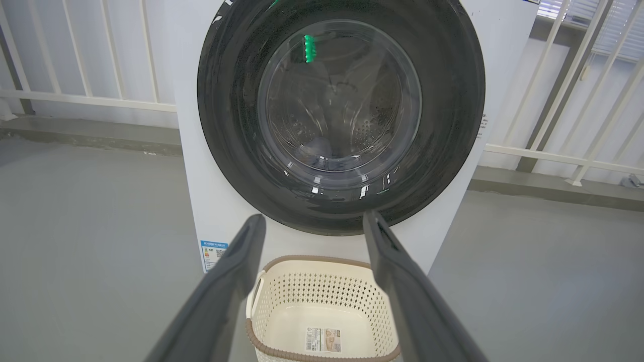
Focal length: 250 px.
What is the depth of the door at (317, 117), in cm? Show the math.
Actual span ≈ 47.1 cm
Edges: (199, 117), (481, 117)
Span in pixels = 481 - 199 = 282 px
Distance from the camera = focal length · actual span / span in pixels = 250 · 47.1 / 282 = 41.8 cm
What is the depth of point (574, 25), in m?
1.04
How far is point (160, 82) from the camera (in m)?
1.07
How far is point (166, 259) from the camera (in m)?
0.67
